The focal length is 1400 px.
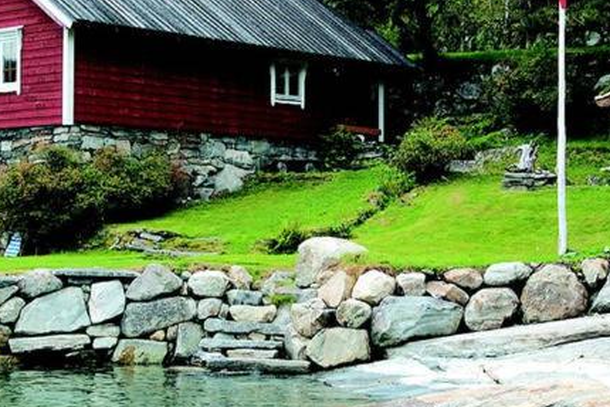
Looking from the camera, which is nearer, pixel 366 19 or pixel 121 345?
pixel 121 345

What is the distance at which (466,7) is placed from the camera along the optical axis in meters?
58.6

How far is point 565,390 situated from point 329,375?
5637 mm

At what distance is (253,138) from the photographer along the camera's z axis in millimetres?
39601

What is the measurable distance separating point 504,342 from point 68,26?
58.5 ft

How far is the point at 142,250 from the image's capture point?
1174 inches

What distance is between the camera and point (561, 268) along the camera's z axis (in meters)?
22.0

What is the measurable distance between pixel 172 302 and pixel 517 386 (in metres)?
8.10

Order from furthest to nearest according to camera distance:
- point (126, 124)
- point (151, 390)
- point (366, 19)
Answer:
point (366, 19)
point (126, 124)
point (151, 390)

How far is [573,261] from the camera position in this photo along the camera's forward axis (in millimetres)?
22148

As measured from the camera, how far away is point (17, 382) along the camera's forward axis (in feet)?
69.0

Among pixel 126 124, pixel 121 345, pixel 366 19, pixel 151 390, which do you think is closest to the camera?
pixel 151 390

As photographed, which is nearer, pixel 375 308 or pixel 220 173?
pixel 375 308

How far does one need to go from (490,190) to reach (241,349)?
1081 cm

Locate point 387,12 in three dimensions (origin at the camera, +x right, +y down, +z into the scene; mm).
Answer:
(2985, -6896, 50634)

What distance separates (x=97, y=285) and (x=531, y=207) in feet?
31.2

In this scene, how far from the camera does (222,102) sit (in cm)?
3880

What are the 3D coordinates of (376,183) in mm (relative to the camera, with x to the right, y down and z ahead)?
(1805, -498, 35347)

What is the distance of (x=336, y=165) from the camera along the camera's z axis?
40.1m

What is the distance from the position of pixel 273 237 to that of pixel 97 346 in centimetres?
572

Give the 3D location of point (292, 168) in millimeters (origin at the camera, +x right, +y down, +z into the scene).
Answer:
(-353, -1026, 40571)

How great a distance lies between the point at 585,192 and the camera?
30.0m
